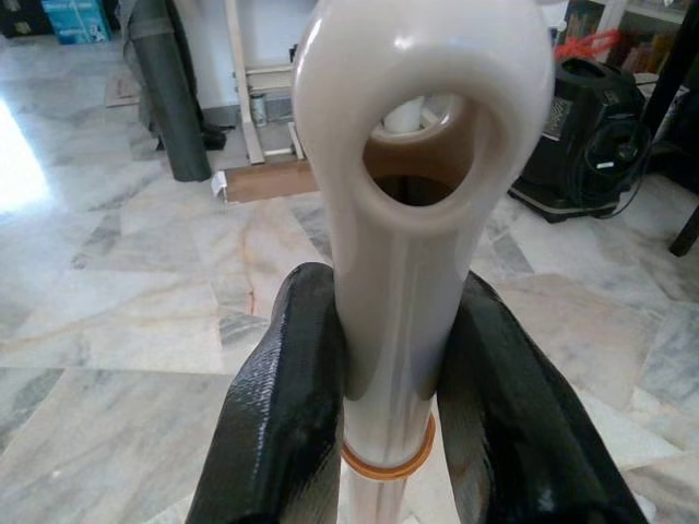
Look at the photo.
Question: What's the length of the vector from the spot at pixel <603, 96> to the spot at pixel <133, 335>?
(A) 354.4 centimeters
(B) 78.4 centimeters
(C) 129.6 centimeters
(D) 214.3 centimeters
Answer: C

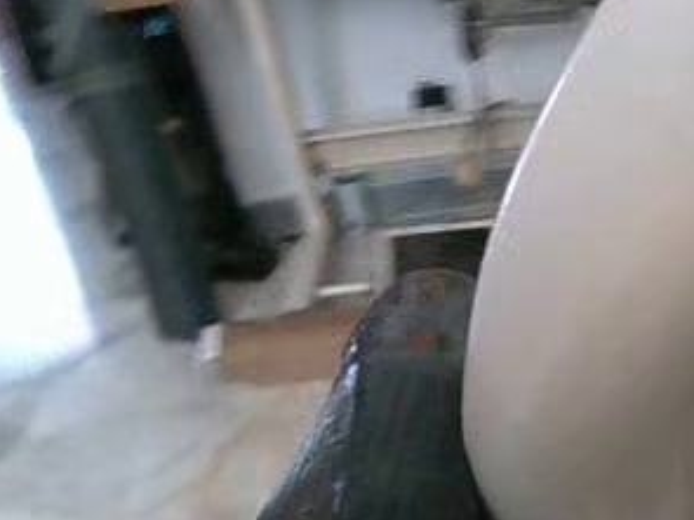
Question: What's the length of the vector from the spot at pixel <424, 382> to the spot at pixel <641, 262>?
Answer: 1.8 centimeters

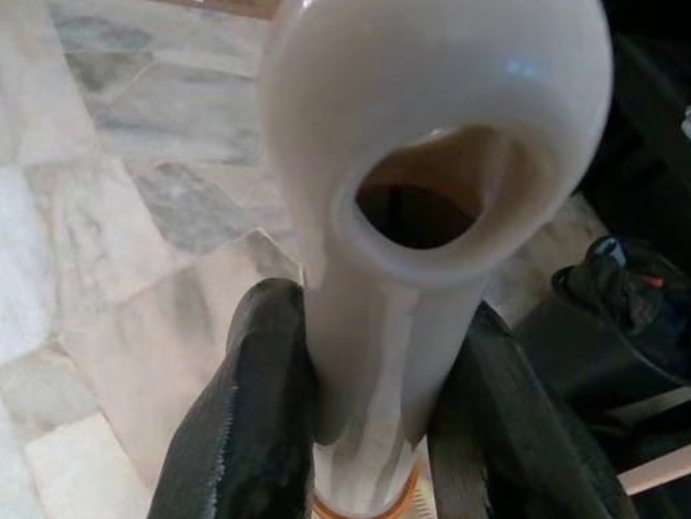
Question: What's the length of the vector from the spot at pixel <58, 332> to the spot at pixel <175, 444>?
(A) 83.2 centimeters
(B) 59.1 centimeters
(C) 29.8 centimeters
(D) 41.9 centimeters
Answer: A

